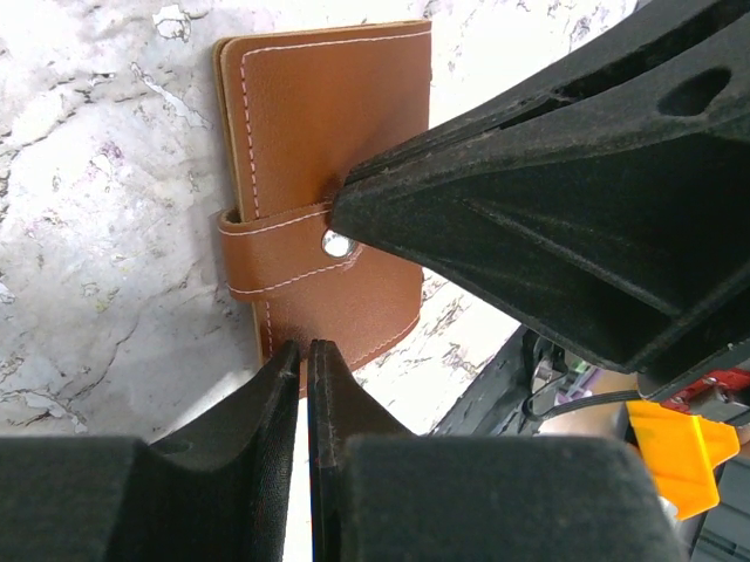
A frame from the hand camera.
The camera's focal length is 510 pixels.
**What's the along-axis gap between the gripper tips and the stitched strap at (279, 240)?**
about 0.5 inches

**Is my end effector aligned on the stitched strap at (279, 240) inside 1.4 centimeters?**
no

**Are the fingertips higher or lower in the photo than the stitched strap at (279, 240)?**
lower

